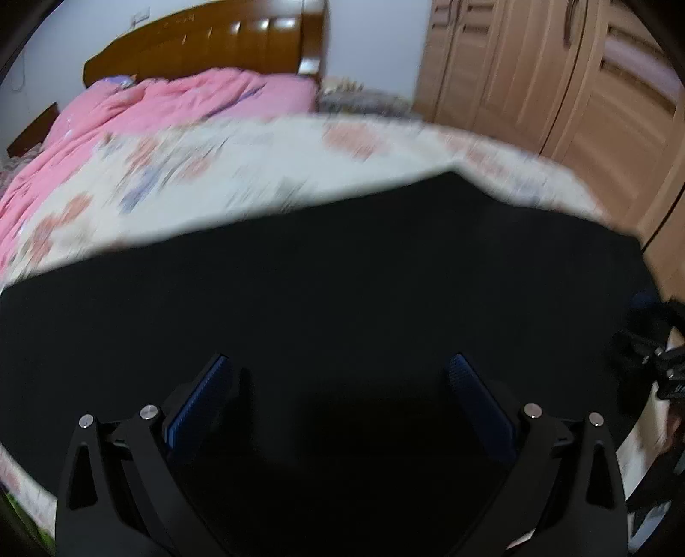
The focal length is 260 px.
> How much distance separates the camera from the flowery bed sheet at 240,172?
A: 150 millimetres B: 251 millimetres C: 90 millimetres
B: 251 millimetres
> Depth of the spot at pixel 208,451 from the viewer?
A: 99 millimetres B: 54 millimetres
A: 99 millimetres
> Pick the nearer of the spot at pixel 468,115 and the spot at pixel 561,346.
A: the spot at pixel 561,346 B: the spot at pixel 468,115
A: the spot at pixel 561,346
